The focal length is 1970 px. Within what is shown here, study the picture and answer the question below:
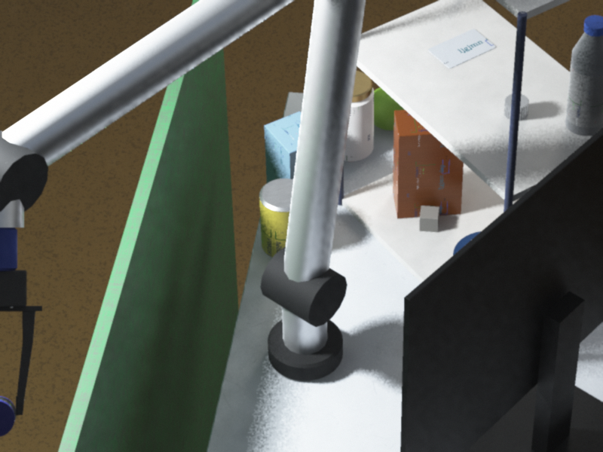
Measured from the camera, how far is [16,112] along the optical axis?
4.388 meters

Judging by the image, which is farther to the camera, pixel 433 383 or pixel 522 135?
pixel 522 135

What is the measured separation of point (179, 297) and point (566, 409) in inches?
26.74

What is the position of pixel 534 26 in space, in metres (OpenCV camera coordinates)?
(0.543, -0.464, 4.578)

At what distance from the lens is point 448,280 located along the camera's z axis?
7.467ft

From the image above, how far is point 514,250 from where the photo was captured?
2378 mm

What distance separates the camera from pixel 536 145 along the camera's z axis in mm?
2713

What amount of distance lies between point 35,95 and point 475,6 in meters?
1.717

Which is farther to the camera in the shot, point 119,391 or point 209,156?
point 209,156

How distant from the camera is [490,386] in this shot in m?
2.513

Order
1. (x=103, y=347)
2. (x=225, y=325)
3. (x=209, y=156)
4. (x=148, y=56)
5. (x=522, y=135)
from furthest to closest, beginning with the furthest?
(x=225, y=325), (x=209, y=156), (x=522, y=135), (x=103, y=347), (x=148, y=56)

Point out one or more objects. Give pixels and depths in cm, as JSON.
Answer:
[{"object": "box", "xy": [423, 170], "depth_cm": 299.4}, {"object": "block", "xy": [429, 218], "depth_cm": 301.8}]

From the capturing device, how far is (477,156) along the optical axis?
106.27 inches

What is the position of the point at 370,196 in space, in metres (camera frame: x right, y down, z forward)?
(0.109, -0.046, 3.097)

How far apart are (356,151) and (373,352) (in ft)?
1.369

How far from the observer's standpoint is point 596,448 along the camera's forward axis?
2.721m

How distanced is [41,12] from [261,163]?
763mm

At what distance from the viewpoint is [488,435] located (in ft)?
8.995
